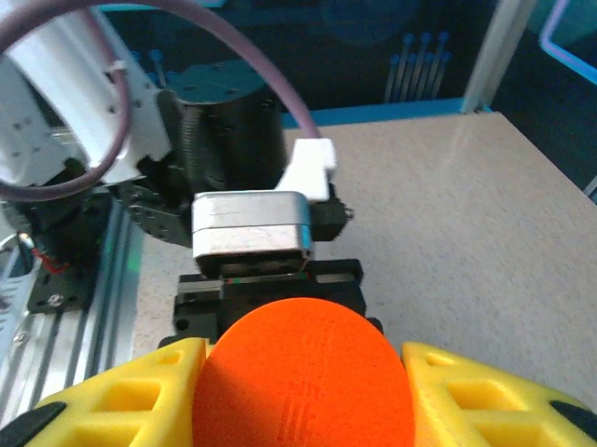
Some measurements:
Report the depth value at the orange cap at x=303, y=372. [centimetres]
About 7.4 cm
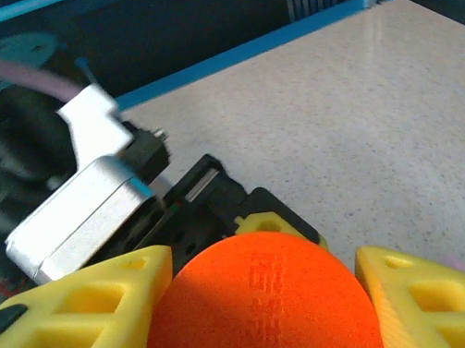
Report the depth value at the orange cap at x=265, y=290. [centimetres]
About 7.3 cm
